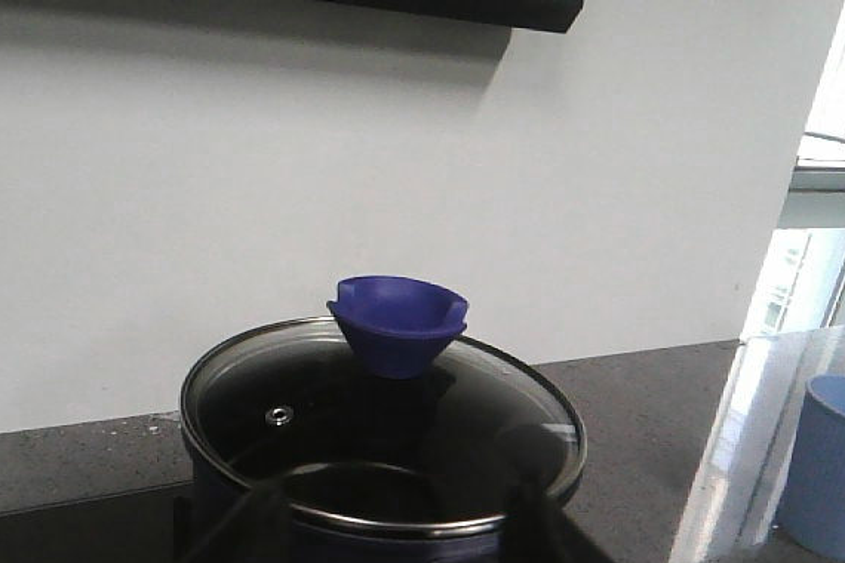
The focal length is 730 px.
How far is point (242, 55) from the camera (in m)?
0.477
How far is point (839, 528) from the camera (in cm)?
47.0
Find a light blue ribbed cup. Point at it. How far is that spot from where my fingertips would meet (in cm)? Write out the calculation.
Where the fingertips would meet: at (397, 533), depth ≈ 11.6 cm
Light blue ribbed cup: at (824, 511), depth ≈ 47.4 cm
Forward = object depth − fingertip depth = 47.4 − 11.6 = 35.8 cm
Right of the fingertips ≈ 27.4 cm
Down from the fingertips ≈ 8.6 cm
Straight-line distance = √(forward² + right² + down²) = √(35.8² + 27.4² + 8.6²) = 45.9 cm
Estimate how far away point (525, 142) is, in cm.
58.9
